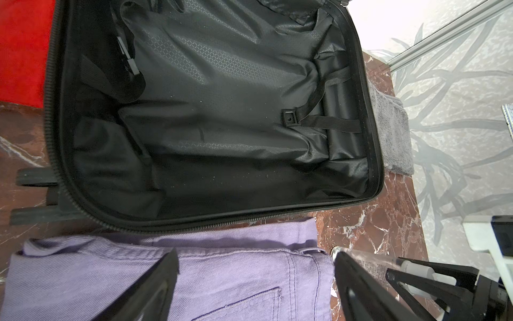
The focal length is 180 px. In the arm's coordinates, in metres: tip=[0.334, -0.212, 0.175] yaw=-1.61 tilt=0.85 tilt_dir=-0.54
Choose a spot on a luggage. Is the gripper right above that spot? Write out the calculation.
Luggage: pixel (209, 116)
Going straight down, the gripper lands at: (194, 233)
Error right in the image ≈ 0.007 m
Error up in the image ≈ 0.144 m
Image right, in the arm's axes = (cos(yaw), sin(yaw)) = (cos(-1.61), sin(-1.61)) = (-0.039, -0.999)
Image up, in the arm's axes = (-sin(yaw), cos(yaw)) = (0.999, -0.039)
Move = error right × image right + error up × image up = 0.007 × (-0.039, -0.999) + 0.144 × (0.999, -0.039) = (0.144, -0.013) m
Goal = tip + move = (0.334, -0.212) + (0.144, -0.013) = (0.478, -0.225) m
Distance to move = √(0.144² + (-0.013)²) = 0.145 m
Lined up (within 0.02 m)? 0.145 ≥ 0.02, so no
